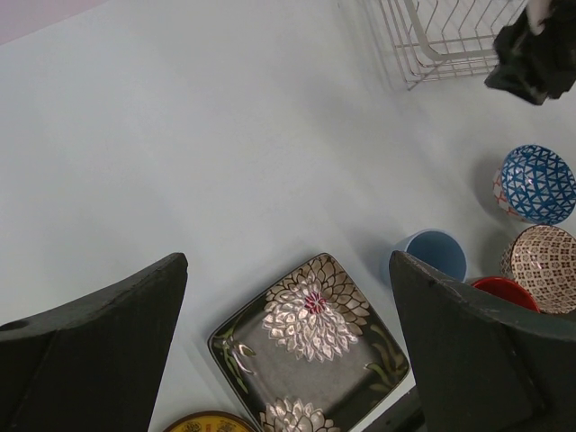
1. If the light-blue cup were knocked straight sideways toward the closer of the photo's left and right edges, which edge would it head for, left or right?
right
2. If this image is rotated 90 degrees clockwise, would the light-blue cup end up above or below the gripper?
below
